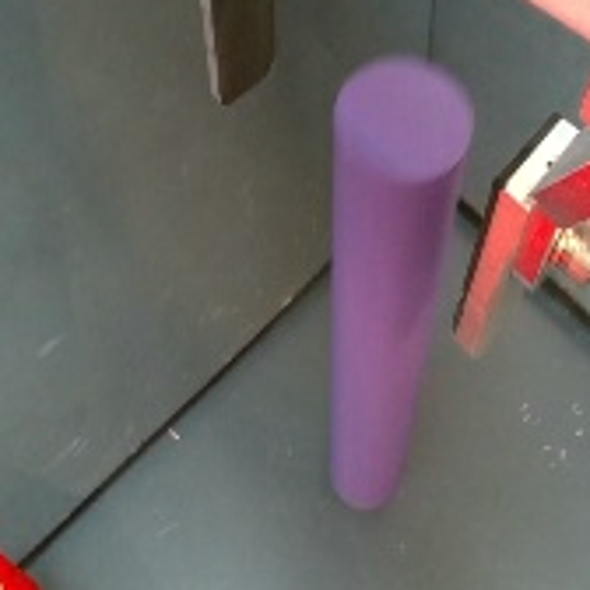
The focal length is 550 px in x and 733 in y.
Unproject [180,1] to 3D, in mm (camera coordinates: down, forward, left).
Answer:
(-99, 247, 51)

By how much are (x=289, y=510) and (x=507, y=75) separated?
0.671 ft

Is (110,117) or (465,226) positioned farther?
(465,226)

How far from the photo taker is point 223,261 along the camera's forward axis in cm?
26.2

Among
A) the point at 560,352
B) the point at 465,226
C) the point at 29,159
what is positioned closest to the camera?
the point at 29,159

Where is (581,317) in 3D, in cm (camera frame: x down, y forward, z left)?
(0.9, 27.7, -14.7)

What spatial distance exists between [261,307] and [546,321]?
146mm

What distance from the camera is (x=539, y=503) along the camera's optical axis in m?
0.237

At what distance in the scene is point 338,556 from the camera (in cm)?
23.0

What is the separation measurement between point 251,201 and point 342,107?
14.2 centimetres

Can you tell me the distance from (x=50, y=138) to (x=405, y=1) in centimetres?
19.5

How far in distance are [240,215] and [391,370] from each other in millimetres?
121

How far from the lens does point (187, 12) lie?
0.248 metres

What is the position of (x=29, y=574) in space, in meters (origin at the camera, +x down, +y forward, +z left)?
(0.088, 0.232, 0.111)

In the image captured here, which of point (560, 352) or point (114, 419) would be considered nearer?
point (114, 419)

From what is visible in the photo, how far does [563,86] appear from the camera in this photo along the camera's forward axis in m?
0.277

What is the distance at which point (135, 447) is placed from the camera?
0.247 meters

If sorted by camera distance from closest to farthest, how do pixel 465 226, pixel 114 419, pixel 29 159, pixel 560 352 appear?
1. pixel 29 159
2. pixel 114 419
3. pixel 560 352
4. pixel 465 226

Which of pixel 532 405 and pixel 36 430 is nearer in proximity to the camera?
pixel 36 430

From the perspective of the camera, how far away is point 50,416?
22.9 centimetres

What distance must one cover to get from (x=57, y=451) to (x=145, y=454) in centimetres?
3.8

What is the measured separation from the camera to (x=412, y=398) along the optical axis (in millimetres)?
189

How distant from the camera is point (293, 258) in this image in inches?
11.02
